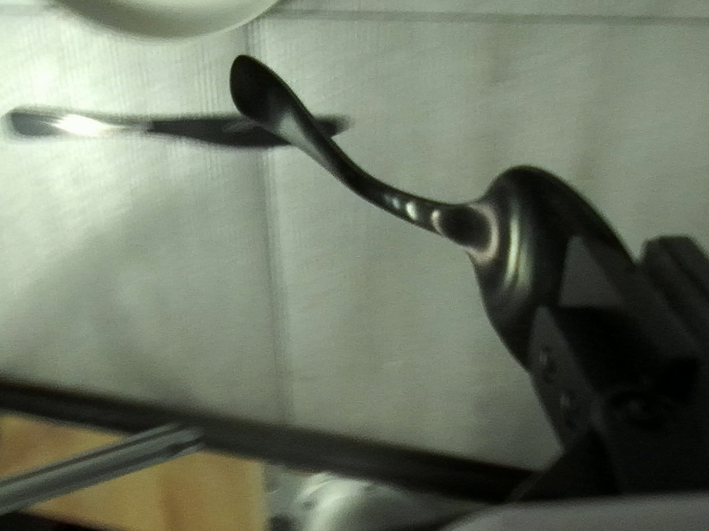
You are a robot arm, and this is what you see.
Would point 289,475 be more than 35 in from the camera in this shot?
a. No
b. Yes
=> a
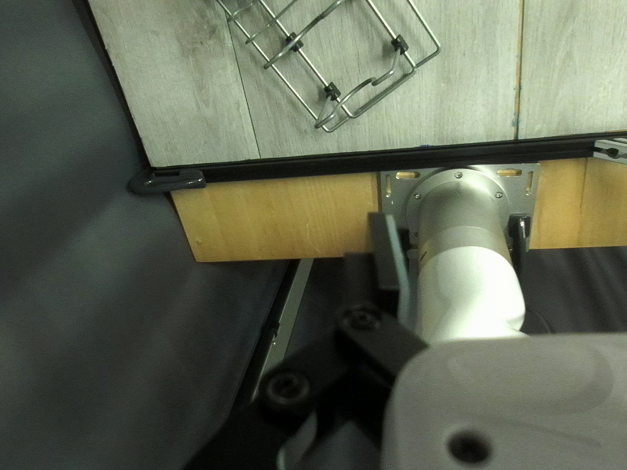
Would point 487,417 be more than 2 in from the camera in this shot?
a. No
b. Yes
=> b
